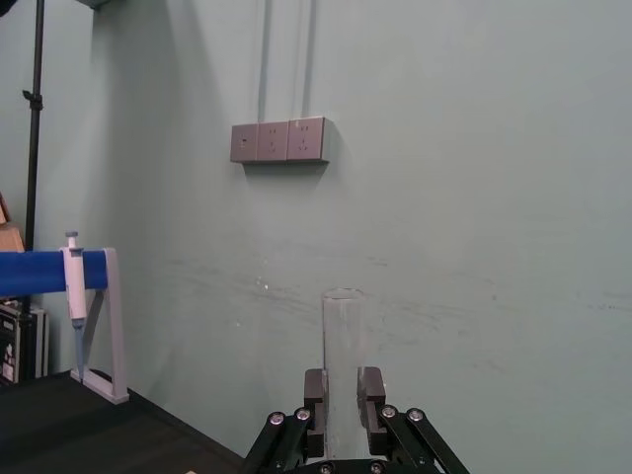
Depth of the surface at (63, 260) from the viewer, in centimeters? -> Looks like 65.9 cm.
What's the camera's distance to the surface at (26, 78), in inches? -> Somewhere near 68.1 in.
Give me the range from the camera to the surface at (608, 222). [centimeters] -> Depth: 56.4 cm.
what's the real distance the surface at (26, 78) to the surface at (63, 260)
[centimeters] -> Roughly 158.6 cm in a straight line.
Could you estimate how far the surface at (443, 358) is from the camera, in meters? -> Estimated at 0.697 m.
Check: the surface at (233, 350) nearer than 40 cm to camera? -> Nope.
